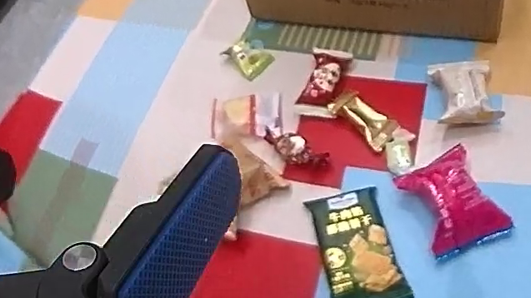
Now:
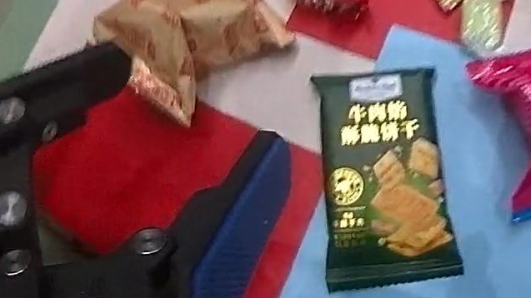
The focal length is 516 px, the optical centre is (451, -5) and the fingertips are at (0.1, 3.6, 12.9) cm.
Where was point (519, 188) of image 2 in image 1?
[434, 241]
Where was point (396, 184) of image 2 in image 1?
[364, 251]
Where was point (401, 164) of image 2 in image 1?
[364, 239]
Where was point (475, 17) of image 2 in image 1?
[393, 154]
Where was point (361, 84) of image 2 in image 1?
[333, 201]
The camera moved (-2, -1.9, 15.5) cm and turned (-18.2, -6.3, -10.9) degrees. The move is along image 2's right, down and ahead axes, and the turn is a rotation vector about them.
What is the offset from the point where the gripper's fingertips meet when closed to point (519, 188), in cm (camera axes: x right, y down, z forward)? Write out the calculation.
Same point in image 1: (434, 241)
Lens distortion: too large to triangulate
Estimated depth ≈ 18.2 cm
Right of the camera ≈ 2.6 cm
Down from the camera ≈ 7.2 cm
Offset = (right, down, depth) − fingertips = (2.6, 7.2, 18.2) − (0.1, 3.6, 12.9) = (2.5, 3.6, 5.3) cm
Between the fingers? no
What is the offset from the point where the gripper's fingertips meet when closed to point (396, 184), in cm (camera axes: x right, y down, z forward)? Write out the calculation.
Same point in image 1: (364, 251)
Lens distortion: too large to triangulate
Estimated depth ≈ 18.7 cm
Right of the camera ≈ -2.1 cm
Down from the camera ≈ 7.2 cm
Offset = (right, down, depth) − fingertips = (-2.1, 7.2, 18.7) − (0.1, 3.6, 12.9) = (-2.2, 3.6, 5.8) cm
Between the fingers? no
